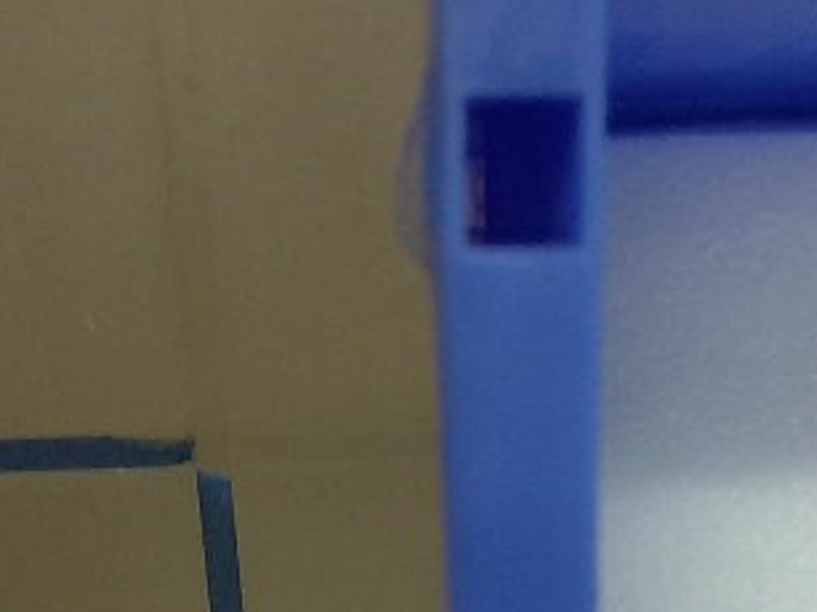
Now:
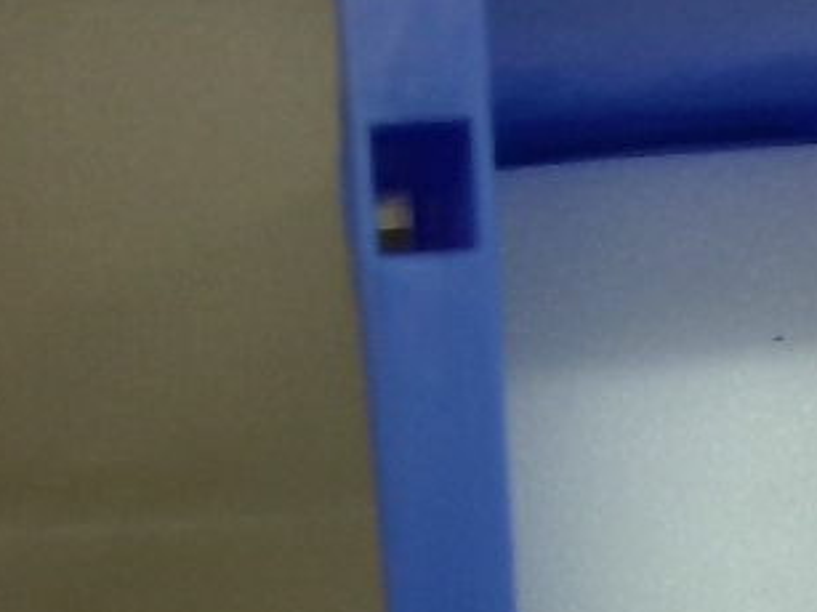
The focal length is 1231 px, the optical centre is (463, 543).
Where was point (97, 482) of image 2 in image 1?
out of view
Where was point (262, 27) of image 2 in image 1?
out of view
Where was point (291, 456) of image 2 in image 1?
out of view
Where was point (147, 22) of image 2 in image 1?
out of view
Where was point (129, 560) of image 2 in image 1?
out of view
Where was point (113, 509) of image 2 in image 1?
out of view
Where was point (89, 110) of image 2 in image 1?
out of view
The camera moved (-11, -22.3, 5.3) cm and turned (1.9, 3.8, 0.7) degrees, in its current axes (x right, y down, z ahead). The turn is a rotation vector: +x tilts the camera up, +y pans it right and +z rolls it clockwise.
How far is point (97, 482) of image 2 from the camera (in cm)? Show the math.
Same point in image 1: out of view, so can't triangulate
Depth by eye ≈ 24.4 cm
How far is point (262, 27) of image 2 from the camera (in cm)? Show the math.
Same point in image 1: out of view, so can't triangulate
Depth by eye ≈ 22.9 cm
